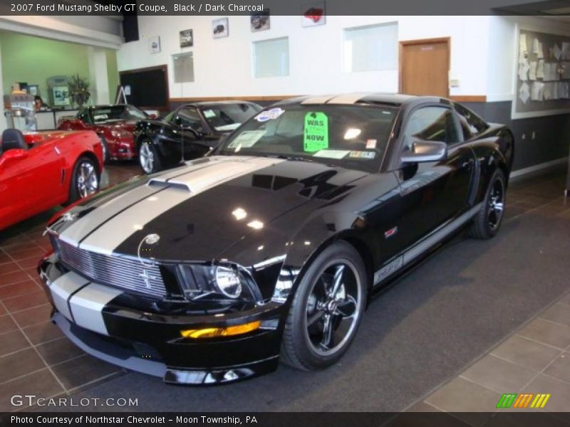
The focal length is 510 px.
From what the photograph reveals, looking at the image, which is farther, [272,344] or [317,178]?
[317,178]

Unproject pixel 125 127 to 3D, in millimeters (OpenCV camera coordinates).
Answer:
(-3026, -1631, 9719)

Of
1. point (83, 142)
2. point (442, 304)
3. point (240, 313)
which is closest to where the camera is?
point (240, 313)

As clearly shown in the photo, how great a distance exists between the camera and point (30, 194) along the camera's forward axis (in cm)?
486

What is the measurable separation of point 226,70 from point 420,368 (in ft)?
32.2

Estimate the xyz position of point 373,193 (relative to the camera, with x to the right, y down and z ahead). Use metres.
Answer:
(0.48, -0.11, 2.74)

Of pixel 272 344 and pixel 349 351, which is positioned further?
pixel 349 351

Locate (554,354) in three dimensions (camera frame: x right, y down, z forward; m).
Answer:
(1.41, 0.74, 2.68)

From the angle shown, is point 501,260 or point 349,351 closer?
point 349,351

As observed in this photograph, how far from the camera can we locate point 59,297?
2.39 metres

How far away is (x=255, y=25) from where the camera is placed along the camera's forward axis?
10477 mm

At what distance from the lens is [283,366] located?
102 inches

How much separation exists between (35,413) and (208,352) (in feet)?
2.86

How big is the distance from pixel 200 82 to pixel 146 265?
34.5ft

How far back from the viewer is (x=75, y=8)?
12.9 meters

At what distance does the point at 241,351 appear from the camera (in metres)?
2.12

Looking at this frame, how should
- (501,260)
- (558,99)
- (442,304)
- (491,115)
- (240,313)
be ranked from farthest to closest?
(558,99), (491,115), (501,260), (442,304), (240,313)

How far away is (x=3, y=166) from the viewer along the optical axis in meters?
4.49

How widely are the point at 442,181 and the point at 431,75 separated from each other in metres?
4.95

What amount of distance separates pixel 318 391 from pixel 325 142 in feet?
5.01

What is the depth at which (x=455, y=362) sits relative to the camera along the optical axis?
8.54 feet

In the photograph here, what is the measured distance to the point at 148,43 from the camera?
44.2 ft

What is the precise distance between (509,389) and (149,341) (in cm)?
165
